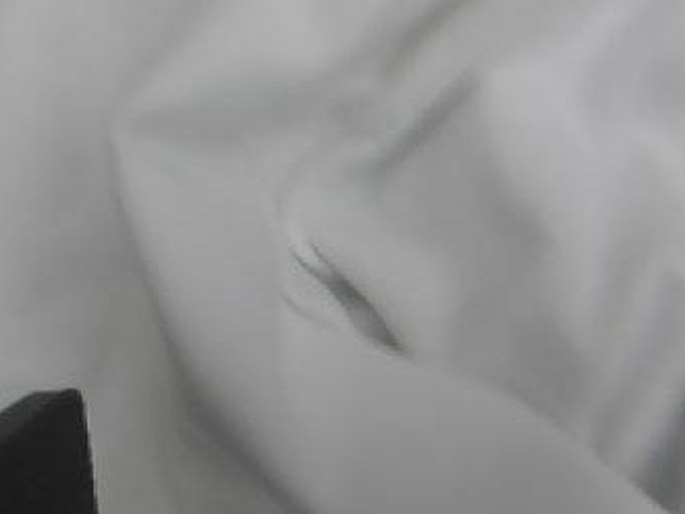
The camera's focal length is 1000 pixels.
Q: What is the distance between the camera and the surface at (155, 141) (mm)?
A: Somewhere near 192 millimeters.
Q: Determine the distance from the surface at (224, 423) to the surface at (155, 141). I need it in mm.
A: About 55 millimeters, straight-line.
Q: Okay, the surface at (535, 185) versus the surface at (21, 476): which one's closer to the camera?
A: The surface at (21, 476).
Q: how far apart the surface at (370, 429) and the surface at (566, 167)
I need it in mm.
A: Looks like 60 millimeters.
